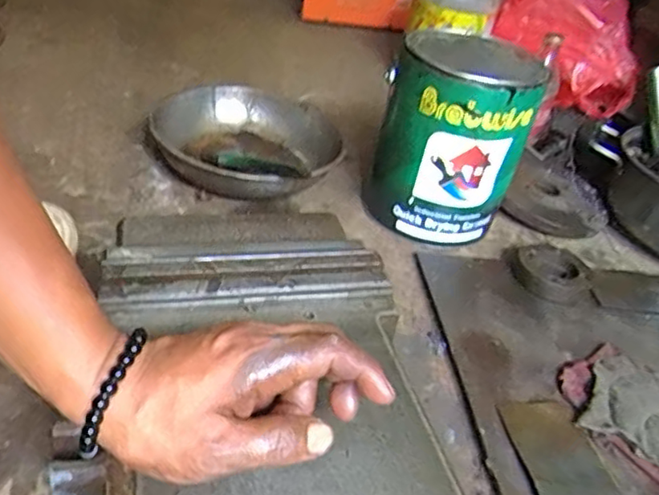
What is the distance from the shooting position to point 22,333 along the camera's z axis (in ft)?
0.88

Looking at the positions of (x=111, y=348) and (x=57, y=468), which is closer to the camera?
(x=111, y=348)

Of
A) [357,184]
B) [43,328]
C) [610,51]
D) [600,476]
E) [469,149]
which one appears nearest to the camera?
[43,328]

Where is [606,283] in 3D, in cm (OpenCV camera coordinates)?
(32.3, 4.2, 73.8)

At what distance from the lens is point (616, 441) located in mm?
522

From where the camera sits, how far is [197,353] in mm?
288

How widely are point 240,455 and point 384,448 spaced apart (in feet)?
0.31

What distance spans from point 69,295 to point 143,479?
0.10 meters

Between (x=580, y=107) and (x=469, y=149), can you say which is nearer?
(x=469, y=149)

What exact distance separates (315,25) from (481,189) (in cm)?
91.8

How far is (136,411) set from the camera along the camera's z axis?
0.892 feet

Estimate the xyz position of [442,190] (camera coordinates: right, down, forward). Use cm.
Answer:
(12.5, -6.4, 69.5)

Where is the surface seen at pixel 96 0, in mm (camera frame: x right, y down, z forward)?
(-532, -564, 1391)

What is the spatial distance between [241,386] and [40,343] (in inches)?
3.60

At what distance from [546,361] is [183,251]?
362 mm

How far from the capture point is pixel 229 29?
4.953 ft

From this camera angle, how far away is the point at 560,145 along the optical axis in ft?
3.18

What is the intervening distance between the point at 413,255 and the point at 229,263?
33.1cm

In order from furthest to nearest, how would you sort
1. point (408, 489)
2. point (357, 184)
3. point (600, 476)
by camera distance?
point (357, 184) > point (600, 476) > point (408, 489)

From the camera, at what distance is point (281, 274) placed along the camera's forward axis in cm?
42.9

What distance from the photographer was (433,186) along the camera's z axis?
0.70 m

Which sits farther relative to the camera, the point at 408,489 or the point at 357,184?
the point at 357,184

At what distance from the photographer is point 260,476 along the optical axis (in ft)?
1.00
